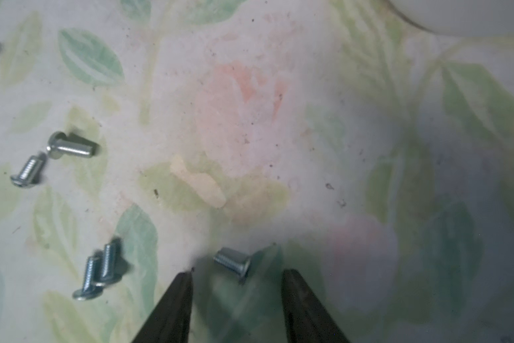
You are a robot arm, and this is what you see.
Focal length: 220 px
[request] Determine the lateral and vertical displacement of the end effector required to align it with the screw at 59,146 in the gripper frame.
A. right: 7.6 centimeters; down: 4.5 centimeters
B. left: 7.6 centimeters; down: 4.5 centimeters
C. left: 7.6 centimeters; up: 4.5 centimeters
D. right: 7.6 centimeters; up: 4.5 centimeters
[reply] C
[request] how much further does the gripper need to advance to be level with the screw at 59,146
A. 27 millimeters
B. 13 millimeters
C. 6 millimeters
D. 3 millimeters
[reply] A
